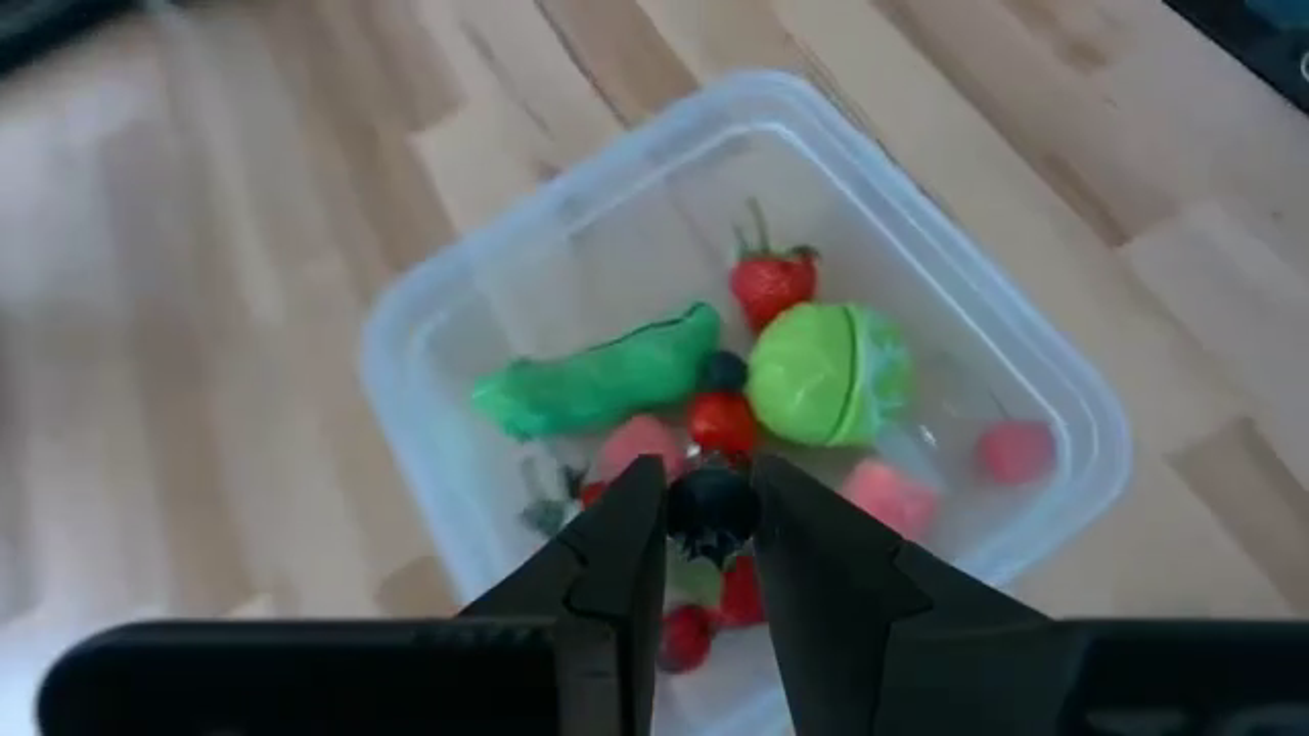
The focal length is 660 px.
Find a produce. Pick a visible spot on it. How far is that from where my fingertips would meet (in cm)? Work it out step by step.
Where the fingertips would meet: at (721, 491), depth: about 11.0 cm
Produce: at (829, 375), depth: about 20.7 cm
Forward = object depth - fingertip depth = 20.7 - 11.0 = 9.7 cm
Right of the fingertips: about 4.3 cm
Down from the fingertips: about -1.9 cm
Straight-line distance = sqrt(forward^2 + right^2 + down^2) = sqrt(9.7^2 + 4.3^2 + (-1.9)^2) = 10.8 cm
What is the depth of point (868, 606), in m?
0.062
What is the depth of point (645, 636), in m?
0.065
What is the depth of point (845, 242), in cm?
27.1
